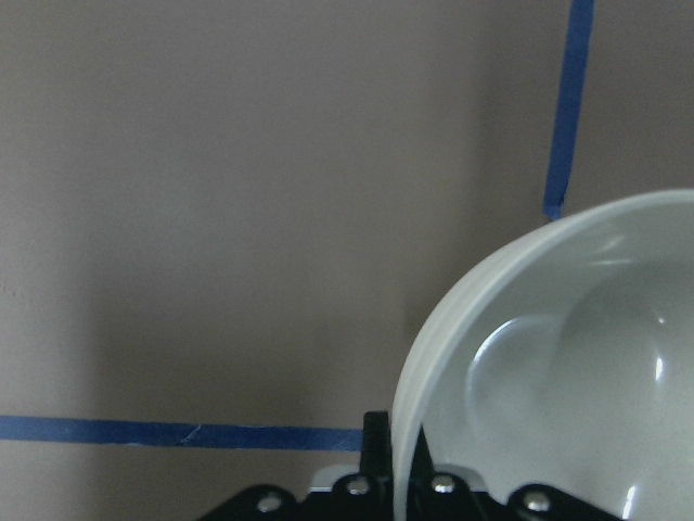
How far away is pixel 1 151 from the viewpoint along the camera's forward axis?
0.601ft

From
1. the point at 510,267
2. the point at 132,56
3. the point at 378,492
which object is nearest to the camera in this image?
the point at 378,492

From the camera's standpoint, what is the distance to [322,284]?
0.199 meters

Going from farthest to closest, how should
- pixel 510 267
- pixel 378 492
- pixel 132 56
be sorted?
1. pixel 132 56
2. pixel 510 267
3. pixel 378 492

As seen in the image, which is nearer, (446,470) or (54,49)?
(446,470)

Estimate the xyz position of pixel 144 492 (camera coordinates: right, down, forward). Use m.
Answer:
(-0.083, 0.093, 0.204)

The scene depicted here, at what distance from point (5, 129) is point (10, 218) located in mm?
32

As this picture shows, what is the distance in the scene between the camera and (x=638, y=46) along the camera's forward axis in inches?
7.76

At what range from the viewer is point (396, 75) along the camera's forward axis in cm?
19.1

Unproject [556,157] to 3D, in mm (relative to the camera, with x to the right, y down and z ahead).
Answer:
(82, -42, 200)

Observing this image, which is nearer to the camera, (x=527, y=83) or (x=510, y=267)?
(x=510, y=267)

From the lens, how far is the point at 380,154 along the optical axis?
0.637ft

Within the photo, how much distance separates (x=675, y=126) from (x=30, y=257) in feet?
0.845

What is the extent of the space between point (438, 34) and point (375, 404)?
14.8 centimetres

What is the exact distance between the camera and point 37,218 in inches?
7.38

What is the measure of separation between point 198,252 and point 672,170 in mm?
193

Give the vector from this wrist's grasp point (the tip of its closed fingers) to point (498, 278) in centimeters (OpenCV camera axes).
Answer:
(3.5, -5.2, 0.2)

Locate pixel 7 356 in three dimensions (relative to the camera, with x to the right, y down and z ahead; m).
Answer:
(-0.132, 0.036, 0.193)

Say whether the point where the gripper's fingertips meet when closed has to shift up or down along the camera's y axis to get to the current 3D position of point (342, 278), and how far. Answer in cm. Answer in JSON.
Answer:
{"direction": "up", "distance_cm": 5.1}

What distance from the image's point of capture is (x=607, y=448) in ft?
0.619

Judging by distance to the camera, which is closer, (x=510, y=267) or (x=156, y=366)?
(x=510, y=267)

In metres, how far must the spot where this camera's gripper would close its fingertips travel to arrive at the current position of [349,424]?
0.050

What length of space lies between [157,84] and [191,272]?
7.1cm

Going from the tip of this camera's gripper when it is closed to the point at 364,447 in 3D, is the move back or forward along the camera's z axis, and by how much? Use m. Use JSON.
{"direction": "back", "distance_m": 0.026}

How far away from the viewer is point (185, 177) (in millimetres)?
190

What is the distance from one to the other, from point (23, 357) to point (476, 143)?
19.4 cm

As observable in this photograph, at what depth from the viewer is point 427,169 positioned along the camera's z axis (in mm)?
197
